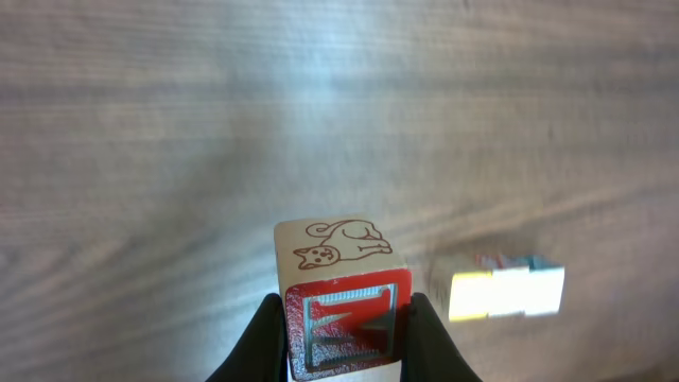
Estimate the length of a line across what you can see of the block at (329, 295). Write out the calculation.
Actual size ≈ 3.0 cm
Edges: (285, 302), (411, 285)
Size in the image = √((411 − 285)² + (302 − 285)²) = 127 px
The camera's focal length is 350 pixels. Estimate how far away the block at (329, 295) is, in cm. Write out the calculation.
Distance from the camera = focal length × actual size ÷ size in the image = 350 × 3.0 ÷ 127 = 8.3 cm
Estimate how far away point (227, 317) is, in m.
0.232
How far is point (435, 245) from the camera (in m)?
0.253
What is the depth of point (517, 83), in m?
0.238
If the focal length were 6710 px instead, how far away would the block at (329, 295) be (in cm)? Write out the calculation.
Distance from the camera = focal length × actual size ÷ size in the image = 6710 × 3.0 ÷ 127 = 158.5 cm
